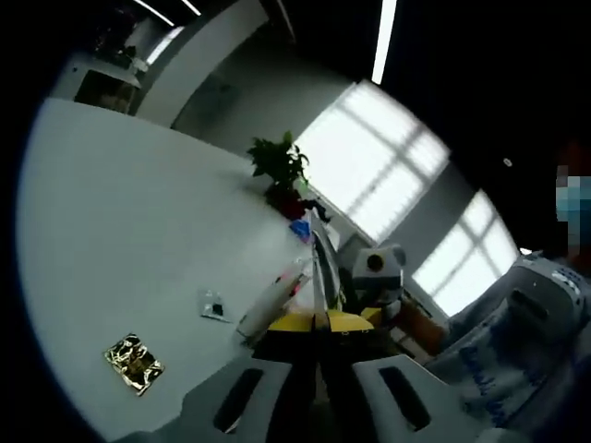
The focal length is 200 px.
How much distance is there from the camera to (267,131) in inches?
92.17

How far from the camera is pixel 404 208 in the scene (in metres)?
2.32

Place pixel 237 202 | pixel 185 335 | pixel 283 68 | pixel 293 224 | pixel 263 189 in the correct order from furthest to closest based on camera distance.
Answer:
pixel 283 68 > pixel 263 189 > pixel 293 224 > pixel 237 202 > pixel 185 335

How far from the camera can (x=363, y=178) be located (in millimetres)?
2341

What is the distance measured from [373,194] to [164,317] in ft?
7.92

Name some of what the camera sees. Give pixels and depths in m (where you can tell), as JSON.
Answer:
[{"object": "potted plant", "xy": [280, 170], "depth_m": 1.012}, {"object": "pink bottle", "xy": [298, 284], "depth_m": 0.233}, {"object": "small sachet", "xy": [213, 305], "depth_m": 0.291}, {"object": "gold foil packet", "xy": [135, 363]}, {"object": "person", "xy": [517, 331]}, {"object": "table", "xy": [121, 231]}]

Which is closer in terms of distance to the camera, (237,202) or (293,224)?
(237,202)

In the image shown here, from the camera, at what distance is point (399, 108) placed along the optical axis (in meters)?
2.17

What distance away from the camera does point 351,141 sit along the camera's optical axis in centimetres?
230.2

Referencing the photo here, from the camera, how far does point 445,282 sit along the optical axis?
7.520 feet

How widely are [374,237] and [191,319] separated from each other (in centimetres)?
236.4

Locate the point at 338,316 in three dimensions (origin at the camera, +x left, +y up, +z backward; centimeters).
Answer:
(-1.2, -4.6, -9.5)

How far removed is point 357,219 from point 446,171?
57.47 inches

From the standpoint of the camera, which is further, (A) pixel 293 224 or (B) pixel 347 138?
(B) pixel 347 138

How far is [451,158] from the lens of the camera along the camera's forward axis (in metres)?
2.13

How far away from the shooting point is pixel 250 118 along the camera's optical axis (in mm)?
2320

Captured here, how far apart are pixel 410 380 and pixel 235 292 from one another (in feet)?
1.25

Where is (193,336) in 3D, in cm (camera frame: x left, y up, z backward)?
(17.6, -15.8, -21.2)
